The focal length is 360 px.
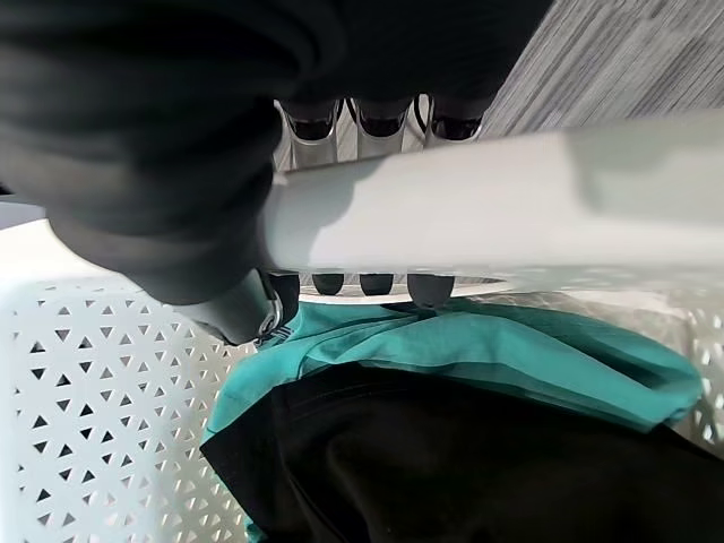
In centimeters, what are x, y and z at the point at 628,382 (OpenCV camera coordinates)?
(10.7, 3.5, 13.5)

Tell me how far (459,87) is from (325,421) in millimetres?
145

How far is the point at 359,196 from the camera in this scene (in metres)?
0.076

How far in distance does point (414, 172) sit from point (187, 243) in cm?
4.5

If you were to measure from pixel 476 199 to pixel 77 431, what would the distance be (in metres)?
0.182

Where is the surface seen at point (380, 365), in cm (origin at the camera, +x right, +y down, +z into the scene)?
(1.7, 3.7, 17.1)

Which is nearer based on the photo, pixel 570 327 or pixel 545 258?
pixel 545 258

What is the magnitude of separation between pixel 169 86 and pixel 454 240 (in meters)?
0.054

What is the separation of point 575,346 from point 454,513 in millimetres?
85

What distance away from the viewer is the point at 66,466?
14.9 cm

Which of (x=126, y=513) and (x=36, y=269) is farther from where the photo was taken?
(x=126, y=513)

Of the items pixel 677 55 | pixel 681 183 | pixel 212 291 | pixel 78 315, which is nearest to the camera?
pixel 681 183

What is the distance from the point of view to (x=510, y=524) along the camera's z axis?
5.06 inches

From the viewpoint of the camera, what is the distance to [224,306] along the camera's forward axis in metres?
0.084

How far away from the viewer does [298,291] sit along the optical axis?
0.415ft

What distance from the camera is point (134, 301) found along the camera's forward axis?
179 millimetres

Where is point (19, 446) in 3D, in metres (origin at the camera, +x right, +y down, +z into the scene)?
(-0.124, 0.060, 0.135)

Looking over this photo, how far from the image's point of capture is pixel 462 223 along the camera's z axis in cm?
6.9

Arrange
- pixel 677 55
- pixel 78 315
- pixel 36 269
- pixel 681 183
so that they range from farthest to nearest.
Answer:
pixel 677 55, pixel 78 315, pixel 36 269, pixel 681 183

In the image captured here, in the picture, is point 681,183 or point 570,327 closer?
point 681,183

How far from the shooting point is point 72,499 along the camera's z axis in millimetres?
151

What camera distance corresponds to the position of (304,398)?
0.174 m

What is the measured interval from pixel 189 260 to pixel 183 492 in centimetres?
19.3
